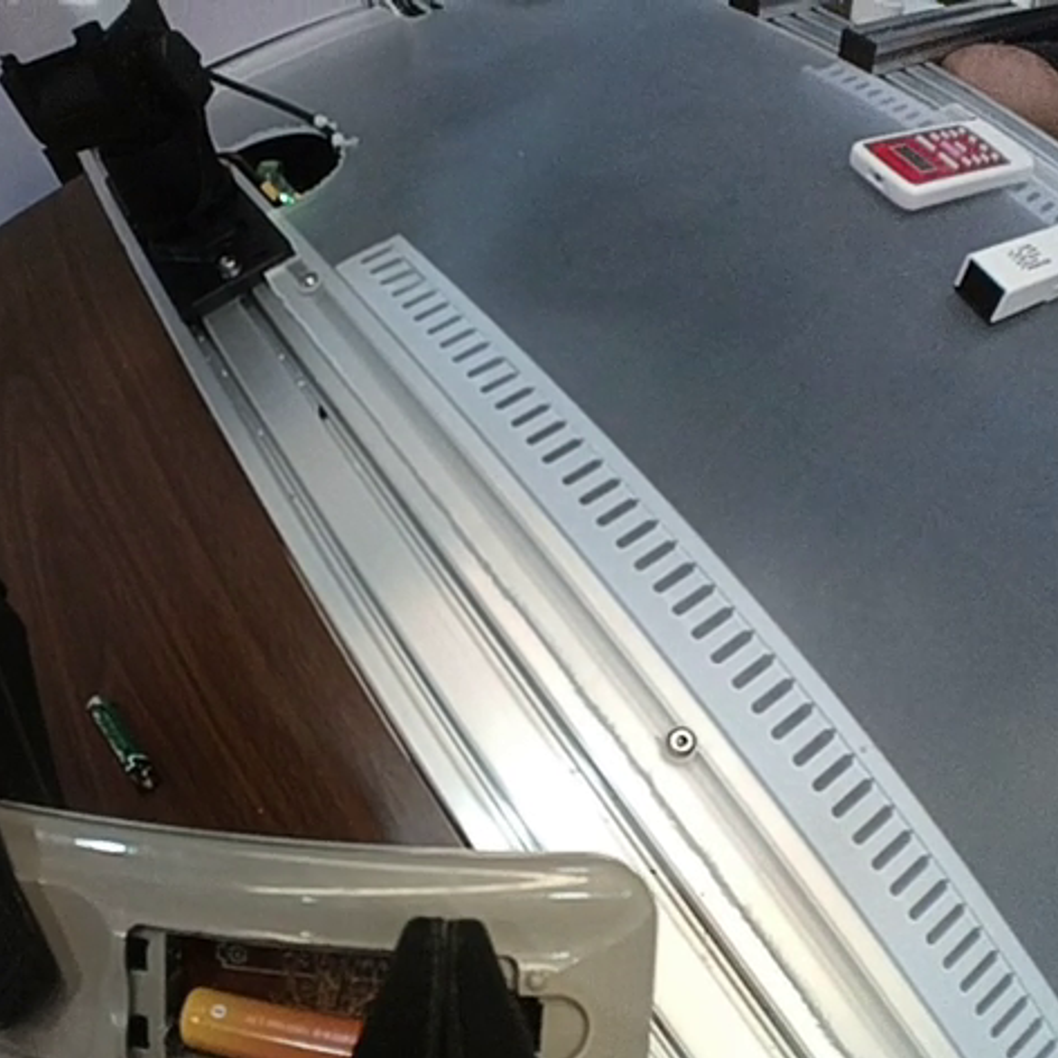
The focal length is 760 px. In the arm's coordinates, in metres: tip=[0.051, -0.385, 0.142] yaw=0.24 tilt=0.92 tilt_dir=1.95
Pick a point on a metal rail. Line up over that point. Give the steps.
Metal rail: at (597, 671)
Going straight down, the gripper lands at: (524, 933)
Offset right in the picture ≈ 0.028 m
Offset up in the picture ≈ 0.085 m
Picture right, in the arm's axes = (cos(yaw), sin(yaw)) = (cos(0.24), sin(0.24)) = (0.971, 0.238)
Picture up, in the arm's axes = (-sin(yaw), cos(yaw)) = (-0.238, 0.971)
Move = offset right × picture right + offset up × picture up = 0.028 × (0.971, 0.238) + 0.085 × (-0.238, 0.971) = (0.007, 0.089) m
Goal = tip + move = (0.051, -0.385) + (0.007, 0.089) = (0.058, -0.296) m
Length of the move = √(0.007² + 0.089²) = 0.089 m
Lined up before the move (within 0.02 m)? 0.089 ≥ 0.02, so no
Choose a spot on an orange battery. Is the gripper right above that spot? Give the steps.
Orange battery: at (265, 1027)
Going straight down, the gripper lands at: (524, 933)
Offset right in the picture ≈ -0.025 m
Offset up in the picture ≈ -0.013 m
Picture right, in the arm's axes = (cos(yaw), sin(yaw)) = (cos(0.24), sin(0.24)) = (0.971, 0.238)
Picture up, in the arm's axes = (-sin(yaw), cos(yaw)) = (-0.238, 0.971)
Move = offset right × picture right + offset up × picture up = -0.025 × (0.971, 0.238) + (-0.013) × (-0.238, 0.971) = (-0.021, -0.019) m
Goal = tip + move = (0.051, -0.385) + (-0.021, -0.019) = (0.030, -0.404) m
Length of the move = √((-0.021)² + (-0.019)²) = 0.028 m
Lined up (within 0.02 m)? 0.028 ≥ 0.02, so no
